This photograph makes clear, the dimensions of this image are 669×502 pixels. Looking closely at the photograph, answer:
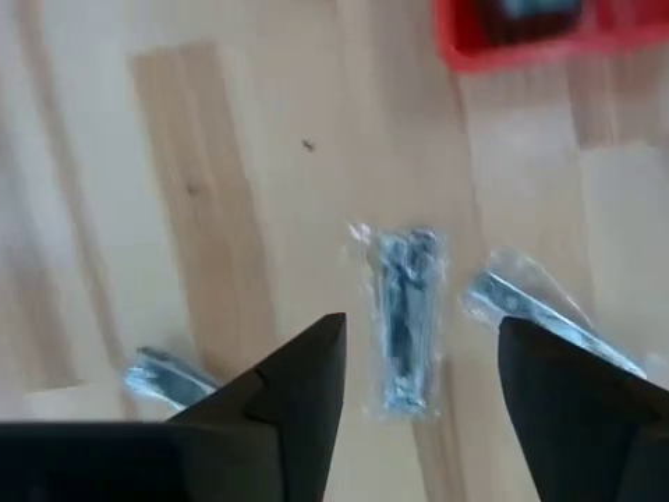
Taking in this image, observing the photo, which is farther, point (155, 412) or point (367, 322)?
point (155, 412)

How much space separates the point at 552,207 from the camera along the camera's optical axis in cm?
18.2

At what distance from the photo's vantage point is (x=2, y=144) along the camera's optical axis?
8.38 inches

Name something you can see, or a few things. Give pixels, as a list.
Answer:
- clear wrapper (406, 320)

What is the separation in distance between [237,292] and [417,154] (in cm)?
9.9

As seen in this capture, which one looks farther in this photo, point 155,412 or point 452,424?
point 155,412

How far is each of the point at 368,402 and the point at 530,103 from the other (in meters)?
0.147

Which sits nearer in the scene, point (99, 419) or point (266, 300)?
point (266, 300)

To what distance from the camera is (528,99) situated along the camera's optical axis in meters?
0.177

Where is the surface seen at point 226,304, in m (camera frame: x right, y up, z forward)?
(-0.048, -0.024, 0.208)

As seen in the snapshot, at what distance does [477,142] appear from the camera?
0.183m

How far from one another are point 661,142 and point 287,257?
0.536ft

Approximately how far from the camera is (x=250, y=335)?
209 mm

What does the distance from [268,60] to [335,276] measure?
9.5 centimetres

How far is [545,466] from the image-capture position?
78mm

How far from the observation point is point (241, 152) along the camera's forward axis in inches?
7.79

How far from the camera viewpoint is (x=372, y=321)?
0.200 meters

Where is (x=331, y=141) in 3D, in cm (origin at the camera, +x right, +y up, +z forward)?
(-0.1, 4.6, 19.2)
